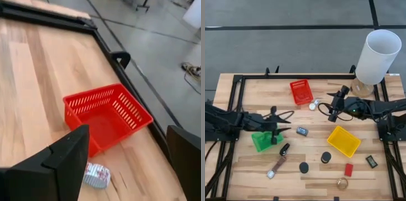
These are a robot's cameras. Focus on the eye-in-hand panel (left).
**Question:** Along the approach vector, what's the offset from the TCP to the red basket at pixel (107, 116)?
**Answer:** 0.266 m.

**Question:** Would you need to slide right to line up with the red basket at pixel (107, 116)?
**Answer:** no

